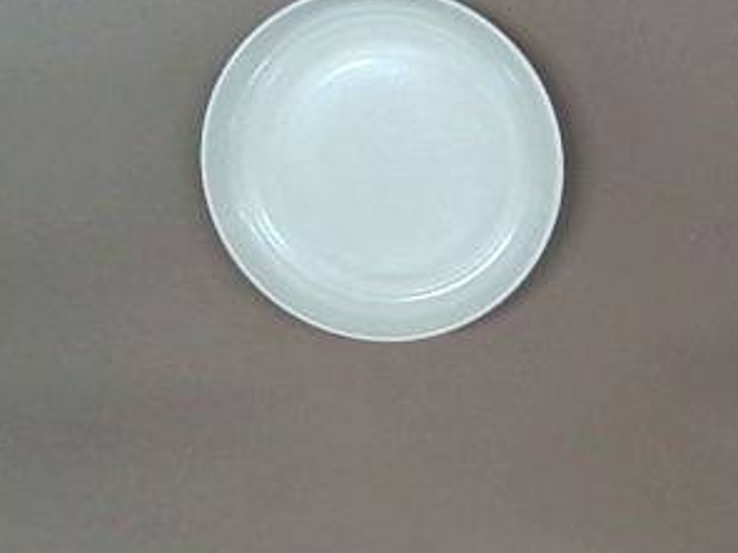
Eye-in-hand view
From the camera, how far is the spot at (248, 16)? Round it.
About 55 cm from the camera.
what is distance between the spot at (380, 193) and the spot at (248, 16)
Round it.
I'd say 12 cm.
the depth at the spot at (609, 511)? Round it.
59 cm or so.
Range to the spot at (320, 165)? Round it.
Close to 56 cm.
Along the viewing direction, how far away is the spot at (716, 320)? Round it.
55 cm, roughly.
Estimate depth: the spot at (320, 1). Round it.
52 cm.
